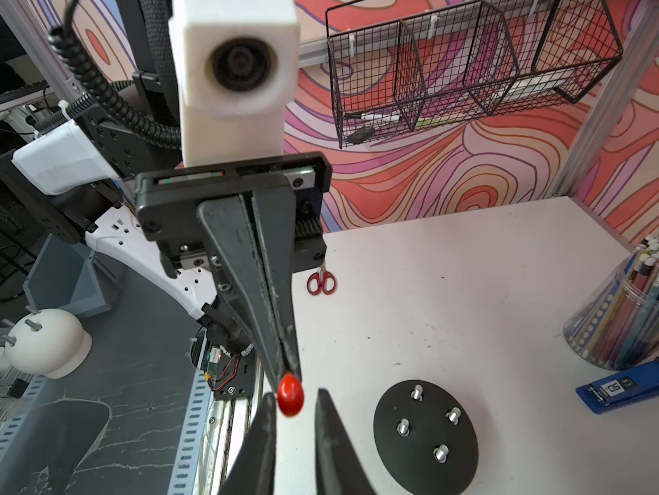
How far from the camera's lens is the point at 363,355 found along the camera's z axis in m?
0.504

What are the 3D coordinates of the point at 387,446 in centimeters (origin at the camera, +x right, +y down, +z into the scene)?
(6.8, 22.5, 34.6)

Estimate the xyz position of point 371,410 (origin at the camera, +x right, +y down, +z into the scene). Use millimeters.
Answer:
(62, 239, 447)

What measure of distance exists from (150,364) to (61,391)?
180mm

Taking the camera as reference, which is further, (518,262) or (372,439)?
(518,262)

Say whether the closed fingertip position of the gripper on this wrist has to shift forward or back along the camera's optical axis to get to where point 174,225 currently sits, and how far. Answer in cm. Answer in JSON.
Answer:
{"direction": "forward", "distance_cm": 3.6}

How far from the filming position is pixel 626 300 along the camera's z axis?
1.325 feet

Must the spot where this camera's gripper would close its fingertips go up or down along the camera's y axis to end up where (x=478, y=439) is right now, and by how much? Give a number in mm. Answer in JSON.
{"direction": "down", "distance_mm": 200}

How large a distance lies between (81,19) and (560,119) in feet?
3.031

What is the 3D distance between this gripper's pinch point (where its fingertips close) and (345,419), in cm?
40.1

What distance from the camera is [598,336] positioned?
1.487 ft

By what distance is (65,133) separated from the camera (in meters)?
0.244

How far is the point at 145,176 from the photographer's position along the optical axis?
0.129m

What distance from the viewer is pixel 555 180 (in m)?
0.743

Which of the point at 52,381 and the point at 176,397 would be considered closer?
the point at 176,397

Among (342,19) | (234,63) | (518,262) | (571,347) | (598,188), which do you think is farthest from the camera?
(598,188)

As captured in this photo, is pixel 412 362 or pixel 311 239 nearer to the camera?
pixel 311 239

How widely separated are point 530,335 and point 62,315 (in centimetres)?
87.3

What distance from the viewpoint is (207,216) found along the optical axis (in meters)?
0.122

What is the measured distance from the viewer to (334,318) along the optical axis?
1.829 feet

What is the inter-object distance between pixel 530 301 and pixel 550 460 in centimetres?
23.8

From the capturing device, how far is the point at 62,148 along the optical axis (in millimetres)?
253

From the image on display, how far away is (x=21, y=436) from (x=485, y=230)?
1006 mm

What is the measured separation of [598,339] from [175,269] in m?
0.578

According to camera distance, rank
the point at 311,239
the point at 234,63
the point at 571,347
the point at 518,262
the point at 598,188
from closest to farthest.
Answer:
the point at 234,63, the point at 311,239, the point at 571,347, the point at 518,262, the point at 598,188

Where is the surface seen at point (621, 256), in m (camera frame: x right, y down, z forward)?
(0.547, 0.017, 0.596)

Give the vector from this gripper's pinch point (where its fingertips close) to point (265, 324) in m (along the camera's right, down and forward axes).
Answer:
(-0.016, -0.021, 0.015)
